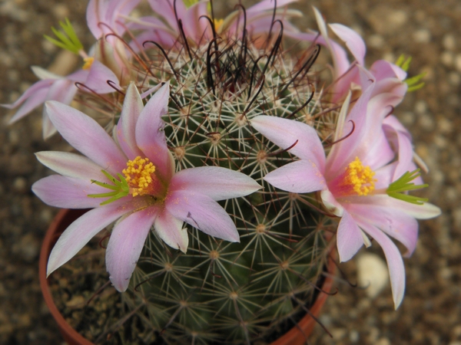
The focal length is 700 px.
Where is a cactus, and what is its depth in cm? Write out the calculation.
Location: (260, 218)
Endpoints: (225, 342), (239, 41)
Span in pixels = √((239 − 225)² + (342 − 41)²) = 301 px
Real span ≈ 6.4 cm
Distance = focal length × real span / span in pixels = 700 × 6.4 / 301 = 14.9 cm
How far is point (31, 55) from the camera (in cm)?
25.1
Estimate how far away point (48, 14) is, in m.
0.26
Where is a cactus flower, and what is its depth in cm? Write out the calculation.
Location: (357, 175)
Endpoints: (281, 118), (403, 290)
Span in pixels = √((403 − 281)² + (290 − 118)²) = 211 px
Real span ≈ 4.3 cm
Distance = focal length × real span / span in pixels = 700 × 4.3 / 211 = 14.3 cm
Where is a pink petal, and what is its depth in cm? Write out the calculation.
Location: (155, 132)
Endpoints: (154, 94), (163, 178)
Span in pixels = √((163 − 154)² + (178 − 94)²) = 84 px
Real span ≈ 1.6 cm
Distance = focal length × real span / span in pixels = 700 × 1.6 / 84 = 13.3 cm
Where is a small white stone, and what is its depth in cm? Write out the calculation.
Location: (372, 274)
Endpoints: (367, 253), (376, 295)
Span in pixels = √((376 − 367)² + (295 − 253)²) = 43 px
Real span ≈ 1.4 cm
Distance = focal length × real span / span in pixels = 700 × 1.4 / 43 = 22.8 cm
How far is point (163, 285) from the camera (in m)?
0.15
